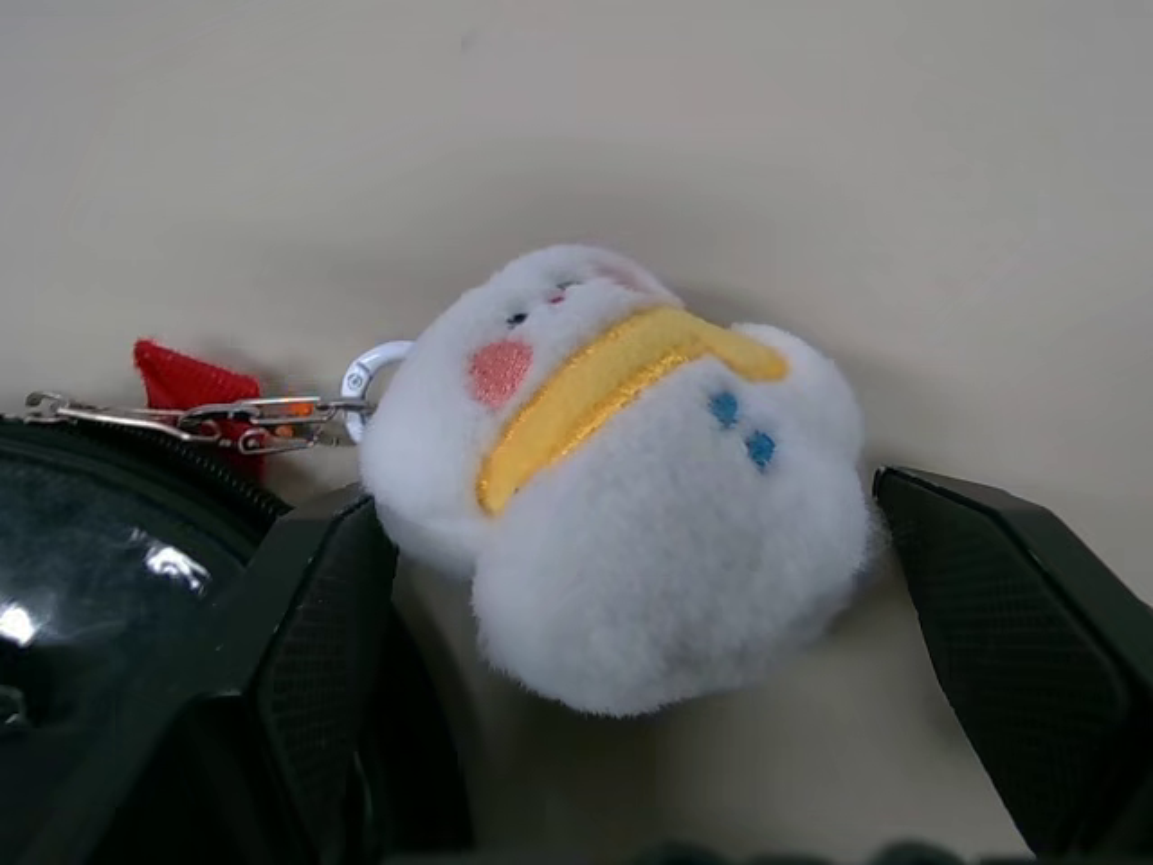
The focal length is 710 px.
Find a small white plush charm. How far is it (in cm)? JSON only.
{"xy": [622, 480], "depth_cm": 7.8}
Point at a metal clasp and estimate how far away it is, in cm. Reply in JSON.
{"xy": [253, 420], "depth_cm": 11.6}
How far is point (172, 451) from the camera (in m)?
0.113
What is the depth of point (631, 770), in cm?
10.3
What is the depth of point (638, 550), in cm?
7.5
